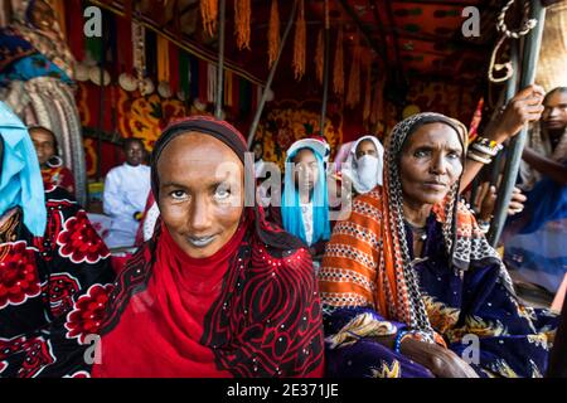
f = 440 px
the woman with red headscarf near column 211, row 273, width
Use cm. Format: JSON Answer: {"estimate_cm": 51.3}
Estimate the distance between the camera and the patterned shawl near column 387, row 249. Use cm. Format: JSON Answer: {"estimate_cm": 101.4}
